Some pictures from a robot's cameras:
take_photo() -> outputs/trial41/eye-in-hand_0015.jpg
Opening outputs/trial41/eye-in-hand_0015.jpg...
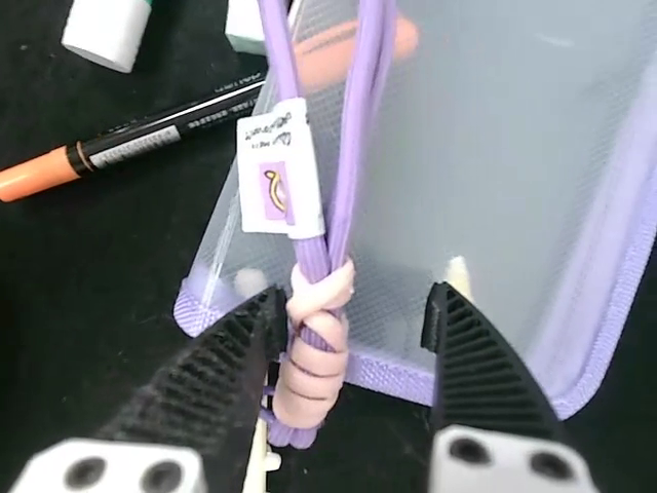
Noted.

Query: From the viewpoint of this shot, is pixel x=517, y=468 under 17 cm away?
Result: yep
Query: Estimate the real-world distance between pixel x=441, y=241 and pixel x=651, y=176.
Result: About 7.7 cm apart.
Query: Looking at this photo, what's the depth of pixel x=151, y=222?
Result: 16.1 cm, roughly.
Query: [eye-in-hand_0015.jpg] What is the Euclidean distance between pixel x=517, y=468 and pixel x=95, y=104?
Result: Somewhere around 16.7 cm.
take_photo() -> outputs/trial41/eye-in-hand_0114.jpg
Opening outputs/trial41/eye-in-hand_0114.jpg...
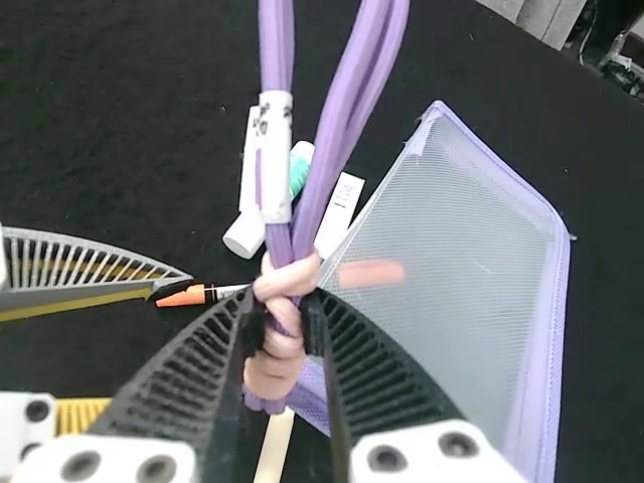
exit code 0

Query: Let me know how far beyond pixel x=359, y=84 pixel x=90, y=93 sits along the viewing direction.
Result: 18.4 cm, approximately.
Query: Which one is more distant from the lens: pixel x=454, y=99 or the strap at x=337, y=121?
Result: I'd go with pixel x=454, y=99.
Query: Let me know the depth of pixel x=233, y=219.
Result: I'd estimate 28.1 cm.
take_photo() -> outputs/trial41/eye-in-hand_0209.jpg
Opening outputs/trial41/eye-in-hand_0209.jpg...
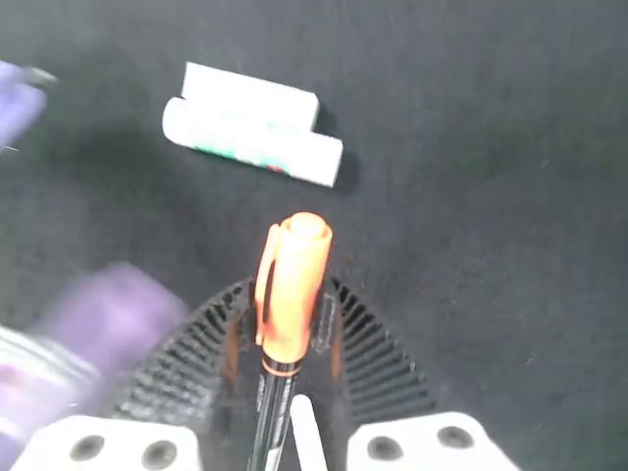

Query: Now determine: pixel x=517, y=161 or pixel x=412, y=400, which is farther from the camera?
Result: That's pixel x=517, y=161.
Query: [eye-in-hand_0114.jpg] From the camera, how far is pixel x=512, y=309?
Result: Roughly 29.1 cm from the viewpoint.
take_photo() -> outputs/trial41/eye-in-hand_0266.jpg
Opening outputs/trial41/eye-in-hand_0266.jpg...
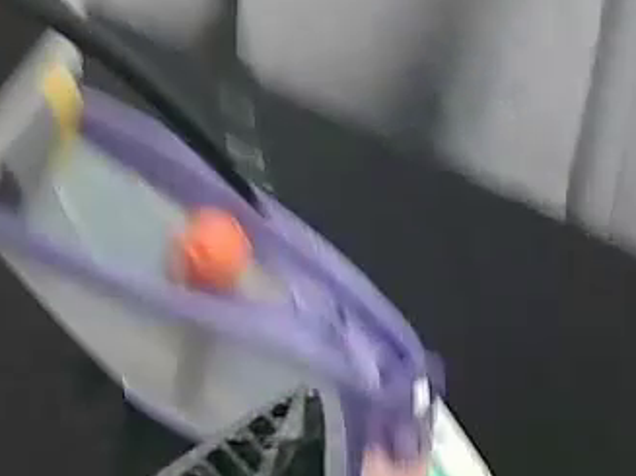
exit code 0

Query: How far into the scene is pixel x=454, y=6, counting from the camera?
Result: 60.4 cm.
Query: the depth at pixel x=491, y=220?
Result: Roughly 47.3 cm from the viewpoint.
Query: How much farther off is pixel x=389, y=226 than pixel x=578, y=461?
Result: The gap is 8.1 cm.
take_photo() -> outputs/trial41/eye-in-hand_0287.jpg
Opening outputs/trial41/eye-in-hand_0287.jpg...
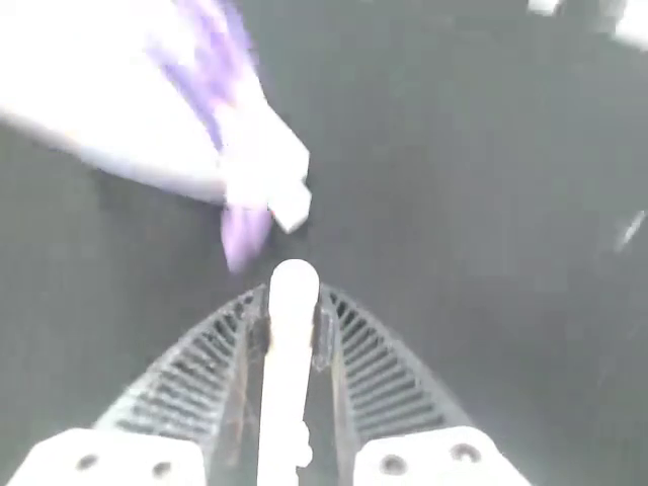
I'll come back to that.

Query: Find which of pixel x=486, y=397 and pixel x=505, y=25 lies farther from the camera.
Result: Pixel x=505, y=25.
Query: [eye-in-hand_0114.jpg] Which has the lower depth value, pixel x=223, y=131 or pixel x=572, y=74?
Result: I'd say pixel x=223, y=131.
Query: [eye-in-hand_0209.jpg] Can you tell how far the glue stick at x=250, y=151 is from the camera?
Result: Depth: 21.8 cm.
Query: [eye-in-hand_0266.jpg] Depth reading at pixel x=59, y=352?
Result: Roughly 38.4 cm from the viewpoint.
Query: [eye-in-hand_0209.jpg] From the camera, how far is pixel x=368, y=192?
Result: Looks like 21.4 cm.
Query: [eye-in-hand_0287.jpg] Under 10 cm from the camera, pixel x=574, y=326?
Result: nope
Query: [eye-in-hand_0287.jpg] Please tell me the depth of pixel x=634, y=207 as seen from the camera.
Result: Its depth is about 31.8 cm.
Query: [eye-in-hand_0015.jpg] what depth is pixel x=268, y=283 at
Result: I'd estimate 16.1 cm.
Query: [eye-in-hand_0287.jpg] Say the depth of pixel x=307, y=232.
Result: 29.9 cm from the camera.
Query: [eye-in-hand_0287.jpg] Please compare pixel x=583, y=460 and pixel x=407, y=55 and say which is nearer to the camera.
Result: It's pixel x=583, y=460.
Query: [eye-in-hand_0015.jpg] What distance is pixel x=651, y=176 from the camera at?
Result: The depth is 16.2 cm.
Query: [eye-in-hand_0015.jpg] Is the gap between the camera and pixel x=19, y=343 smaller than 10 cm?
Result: nope
